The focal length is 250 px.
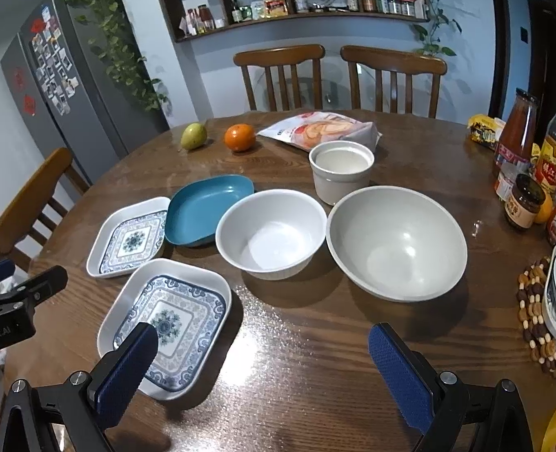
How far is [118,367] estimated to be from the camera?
6.5 centimetres

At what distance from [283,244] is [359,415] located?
20.2 cm

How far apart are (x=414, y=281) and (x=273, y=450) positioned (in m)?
0.211

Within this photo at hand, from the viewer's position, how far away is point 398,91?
1.013m

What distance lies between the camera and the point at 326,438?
14.7 cm

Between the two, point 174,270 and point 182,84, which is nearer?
point 174,270

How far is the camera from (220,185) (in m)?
0.387

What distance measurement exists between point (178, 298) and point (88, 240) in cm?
27.9

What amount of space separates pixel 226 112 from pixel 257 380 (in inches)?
63.39

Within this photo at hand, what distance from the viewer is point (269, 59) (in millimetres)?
1025

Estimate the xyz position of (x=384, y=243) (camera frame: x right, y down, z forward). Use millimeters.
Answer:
(121, 18, 267)

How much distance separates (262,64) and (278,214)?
3.554 ft

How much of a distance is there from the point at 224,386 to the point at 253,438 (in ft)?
0.185

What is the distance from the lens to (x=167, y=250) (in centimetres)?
32.6

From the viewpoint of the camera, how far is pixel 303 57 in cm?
98.6

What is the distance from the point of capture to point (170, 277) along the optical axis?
285mm

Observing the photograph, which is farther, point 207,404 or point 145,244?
point 145,244

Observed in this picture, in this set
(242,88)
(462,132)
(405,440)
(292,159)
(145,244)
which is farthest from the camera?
(242,88)

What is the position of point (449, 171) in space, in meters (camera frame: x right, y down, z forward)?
(0.304, -0.104, 0.364)

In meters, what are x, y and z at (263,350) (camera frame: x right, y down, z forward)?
(-0.013, 0.115, 0.212)

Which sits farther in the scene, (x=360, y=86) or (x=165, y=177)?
(x=360, y=86)

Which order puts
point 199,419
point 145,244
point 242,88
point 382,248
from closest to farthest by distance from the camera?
point 199,419
point 382,248
point 145,244
point 242,88

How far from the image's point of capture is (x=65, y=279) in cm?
13.4
